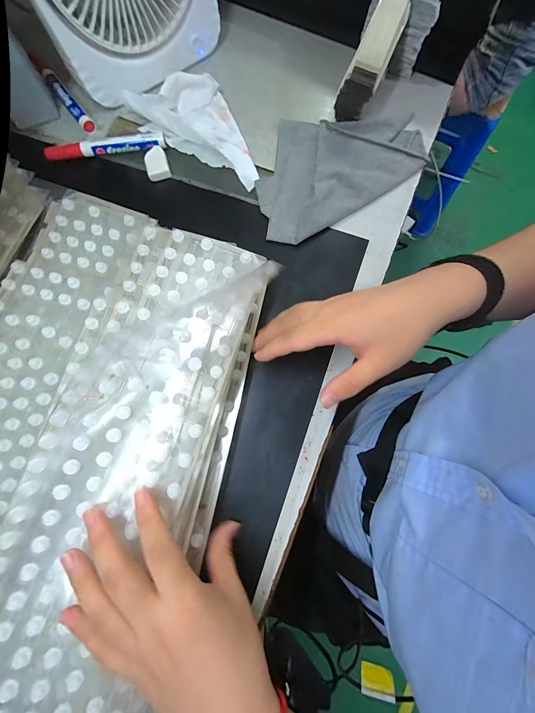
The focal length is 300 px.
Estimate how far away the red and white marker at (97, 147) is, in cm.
35.4
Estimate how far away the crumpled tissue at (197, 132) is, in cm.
35.3
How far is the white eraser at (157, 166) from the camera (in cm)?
35.2
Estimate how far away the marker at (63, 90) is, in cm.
37.1
